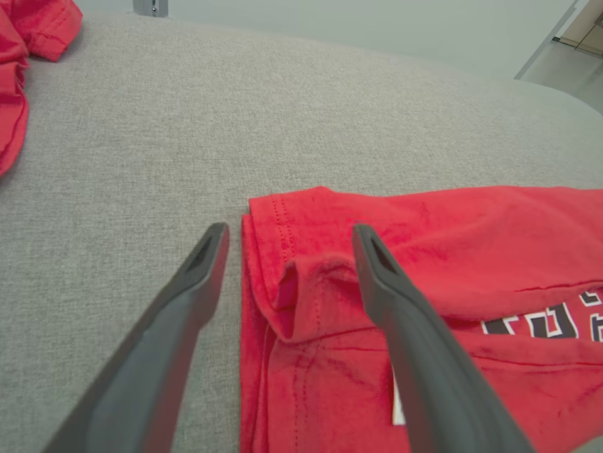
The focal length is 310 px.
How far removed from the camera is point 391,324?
0.07 metres

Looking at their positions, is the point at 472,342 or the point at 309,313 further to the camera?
the point at 472,342

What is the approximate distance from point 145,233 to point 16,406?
0.267 feet

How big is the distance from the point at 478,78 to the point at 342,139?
0.33m

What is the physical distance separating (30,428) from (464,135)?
34.2 cm

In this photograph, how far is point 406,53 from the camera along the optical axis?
2.366 feet

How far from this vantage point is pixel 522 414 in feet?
0.52

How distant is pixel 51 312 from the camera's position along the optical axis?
4.67 inches

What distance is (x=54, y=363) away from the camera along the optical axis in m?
0.11

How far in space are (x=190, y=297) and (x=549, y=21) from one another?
1.04m

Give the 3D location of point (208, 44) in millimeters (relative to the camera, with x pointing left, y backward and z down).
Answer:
(86, -273, -171)

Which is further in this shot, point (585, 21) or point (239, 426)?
point (585, 21)

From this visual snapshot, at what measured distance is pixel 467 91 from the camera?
1.189ft

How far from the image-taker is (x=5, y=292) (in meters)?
0.12

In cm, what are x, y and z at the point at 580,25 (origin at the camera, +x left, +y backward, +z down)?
(-239.7, -256.2, -172.2)

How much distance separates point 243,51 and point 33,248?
0.24m

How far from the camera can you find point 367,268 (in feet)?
0.28

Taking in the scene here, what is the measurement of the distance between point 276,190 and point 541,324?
0.573ft

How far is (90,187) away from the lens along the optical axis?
15.0cm

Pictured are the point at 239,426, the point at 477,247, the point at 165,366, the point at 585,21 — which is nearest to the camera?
the point at 165,366

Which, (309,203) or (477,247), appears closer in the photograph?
(309,203)

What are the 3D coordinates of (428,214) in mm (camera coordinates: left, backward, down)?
(-77, -188, -7)

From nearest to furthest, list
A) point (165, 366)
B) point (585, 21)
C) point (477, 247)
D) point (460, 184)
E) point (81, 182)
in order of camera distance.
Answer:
point (165, 366) → point (81, 182) → point (477, 247) → point (460, 184) → point (585, 21)
